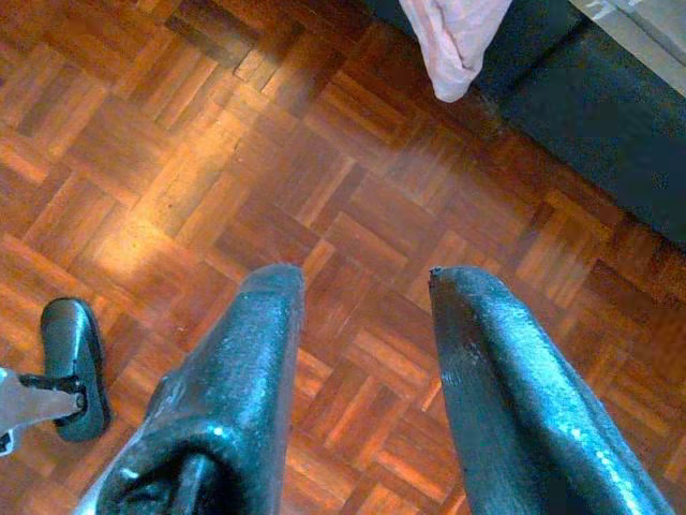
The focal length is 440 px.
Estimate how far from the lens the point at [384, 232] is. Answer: I'd estimate 0.699 metres.
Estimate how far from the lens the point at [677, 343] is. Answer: I'd estimate 0.761 metres.
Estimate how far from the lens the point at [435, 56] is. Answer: I'd estimate 0.512 metres.
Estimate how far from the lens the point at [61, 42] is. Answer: I'd estimate 0.653 metres.
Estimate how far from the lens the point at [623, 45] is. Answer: I'd estimate 0.461 metres.
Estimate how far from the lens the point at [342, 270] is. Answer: I'd estimate 0.690 metres.
